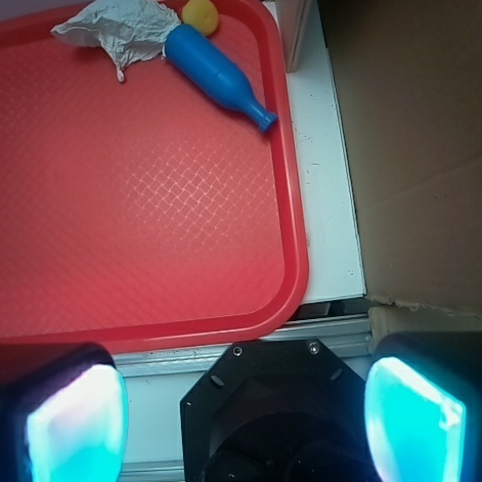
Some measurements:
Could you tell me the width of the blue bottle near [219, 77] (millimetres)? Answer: 32 mm
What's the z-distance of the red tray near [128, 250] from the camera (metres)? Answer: 0.284 m
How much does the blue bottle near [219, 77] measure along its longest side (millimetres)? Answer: 113 mm
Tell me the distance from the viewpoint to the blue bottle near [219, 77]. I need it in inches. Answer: 10.4 in
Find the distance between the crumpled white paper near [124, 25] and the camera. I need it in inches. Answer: 10.2 in
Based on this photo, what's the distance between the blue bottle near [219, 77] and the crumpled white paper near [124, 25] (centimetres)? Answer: 8.8 cm
